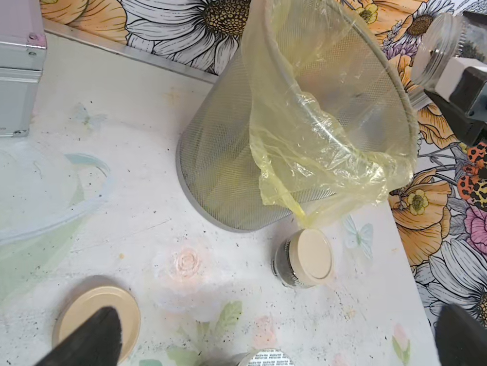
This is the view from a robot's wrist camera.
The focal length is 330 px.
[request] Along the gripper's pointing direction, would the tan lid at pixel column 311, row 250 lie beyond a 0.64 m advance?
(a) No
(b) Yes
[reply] a
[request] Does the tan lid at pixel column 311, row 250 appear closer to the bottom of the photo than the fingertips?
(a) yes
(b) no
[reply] b
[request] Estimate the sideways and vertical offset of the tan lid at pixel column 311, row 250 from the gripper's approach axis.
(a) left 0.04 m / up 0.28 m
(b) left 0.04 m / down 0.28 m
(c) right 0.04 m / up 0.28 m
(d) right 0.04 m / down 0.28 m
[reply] d
